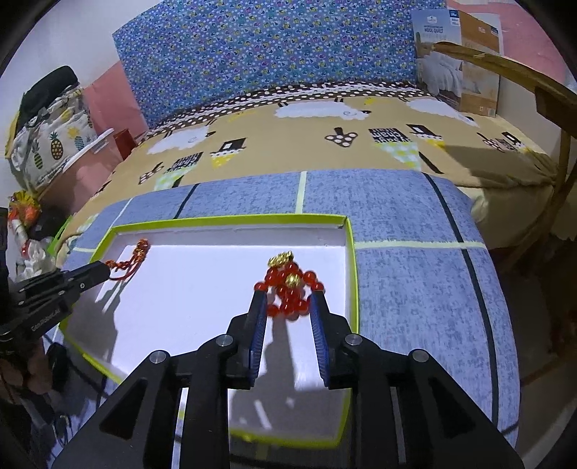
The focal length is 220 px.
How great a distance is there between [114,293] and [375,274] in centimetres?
26.4

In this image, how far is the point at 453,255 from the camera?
15.1 centimetres

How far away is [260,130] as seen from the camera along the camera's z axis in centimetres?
61.4

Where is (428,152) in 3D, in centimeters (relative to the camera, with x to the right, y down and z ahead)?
(31.5, -20.0, 39.3)

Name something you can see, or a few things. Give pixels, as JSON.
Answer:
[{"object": "wooden chair", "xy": [555, 119]}]

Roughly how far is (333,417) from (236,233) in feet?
0.53

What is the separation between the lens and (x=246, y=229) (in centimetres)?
18.8

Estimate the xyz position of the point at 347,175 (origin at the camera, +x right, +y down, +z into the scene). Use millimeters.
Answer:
(71, -79, 247)

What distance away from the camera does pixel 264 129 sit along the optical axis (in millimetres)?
614

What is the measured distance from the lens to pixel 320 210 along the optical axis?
0.21 m

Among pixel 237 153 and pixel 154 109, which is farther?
pixel 154 109

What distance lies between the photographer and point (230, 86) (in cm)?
97.8

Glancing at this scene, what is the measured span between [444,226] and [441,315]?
0.09m

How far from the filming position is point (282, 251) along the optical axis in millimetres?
189

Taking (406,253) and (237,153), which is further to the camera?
(237,153)

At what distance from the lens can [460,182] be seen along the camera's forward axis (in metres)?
0.31

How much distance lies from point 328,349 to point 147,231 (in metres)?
0.23
